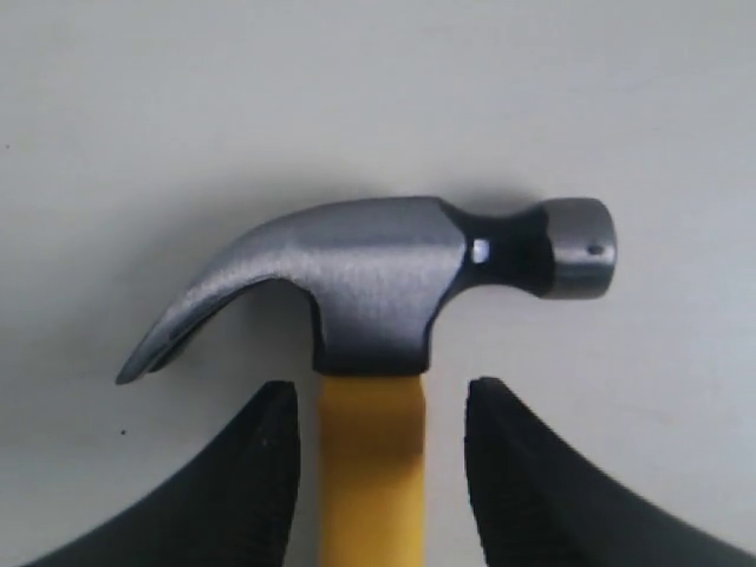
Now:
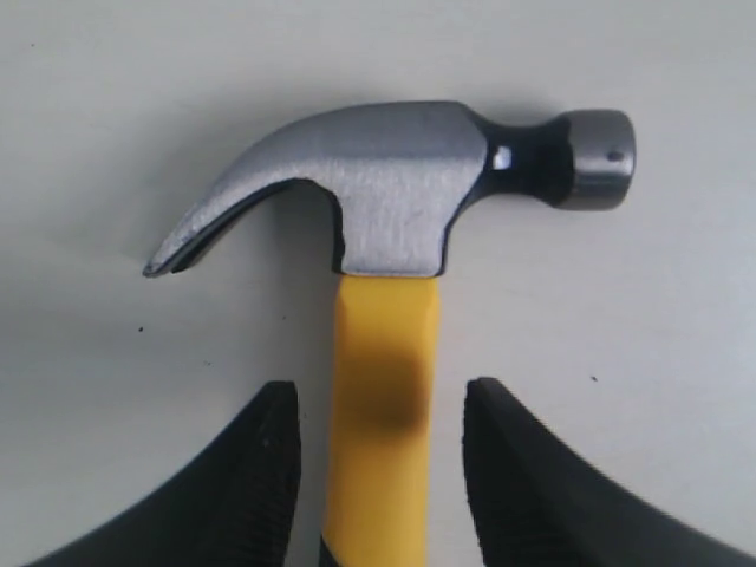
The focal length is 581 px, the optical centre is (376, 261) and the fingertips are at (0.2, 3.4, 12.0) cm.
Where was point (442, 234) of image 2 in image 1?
[424, 330]
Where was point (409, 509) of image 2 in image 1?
out of view
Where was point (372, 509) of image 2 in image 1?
out of view
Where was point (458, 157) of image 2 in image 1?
[436, 254]
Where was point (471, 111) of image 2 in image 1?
[449, 206]
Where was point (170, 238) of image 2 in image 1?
[143, 343]
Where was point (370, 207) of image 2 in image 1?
[348, 305]
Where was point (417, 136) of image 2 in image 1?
[394, 234]
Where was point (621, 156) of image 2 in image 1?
[602, 249]
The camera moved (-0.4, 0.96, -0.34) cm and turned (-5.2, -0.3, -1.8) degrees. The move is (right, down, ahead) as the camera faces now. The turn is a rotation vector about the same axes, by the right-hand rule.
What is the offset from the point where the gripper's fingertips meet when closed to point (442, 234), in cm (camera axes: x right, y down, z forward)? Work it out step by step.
Match in image 1: (424, 330)
Lens distortion: small
Without the rotation = (424, 330) rotated by (5.2, 0.3, 1.8) degrees = (425, 278)
Shift in y = 278 - 234 = 44 px
Pixels from centre = 278 - 261 = 17 px
Depth = (focal length · move down - pixels from centre · move ahead) / shift = (581 · 0.96 - 17 · (-0.34)) / 44 = (557.76 - (-5.78)) / 44 = 563.54 / 44 = 12.8 cm
Right of the camera = (x - centre x) · depth / focal length = (442 - 376) · 12.8 / 581 = 1.5 cm
Down from the camera = (y - centre y) · depth / focal length = (234 - 261) · 12.8 / 581 = -0.6 cm
Offset = (right, down, depth) - fingertips = (1.5, -0.6, 12.8) - (0.2, 3.4, 12.0) = (1.3, -4.0, 0.8) cm
Between the fingers? no
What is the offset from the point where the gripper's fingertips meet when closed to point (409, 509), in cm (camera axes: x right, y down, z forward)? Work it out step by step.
Match in image 1: out of view, so can't triangulate
Depth ≈ 12.8 cm
Right of the camera = (x - centre x) · depth / focal length = (409 - 376) · 12.8 / 581 = 0.7 cm
Down from the camera = (y - centre y) · depth / focal length = (509 - 261) · 12.8 / 581 = 5.5 cm
Offset = (right, down, depth) - fingertips = (0.7, 5.5, 12.8) - (0.2, 3.4, 12.0) = (0.5, 2.1, 0.8) cm
Between the fingers? no
